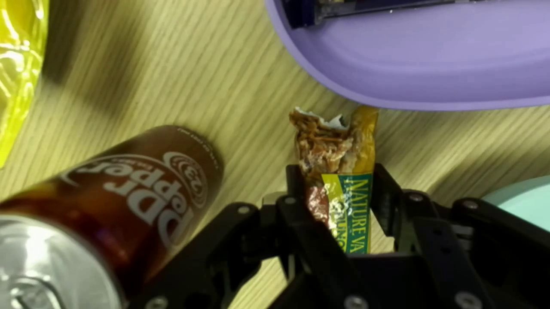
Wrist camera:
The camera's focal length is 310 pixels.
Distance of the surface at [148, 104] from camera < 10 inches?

Yes.

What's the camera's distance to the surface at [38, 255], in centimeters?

8.7

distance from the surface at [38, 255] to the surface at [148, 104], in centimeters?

10.6

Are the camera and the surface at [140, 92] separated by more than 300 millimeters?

No.

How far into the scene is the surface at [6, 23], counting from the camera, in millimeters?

121

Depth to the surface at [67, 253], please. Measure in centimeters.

8.6

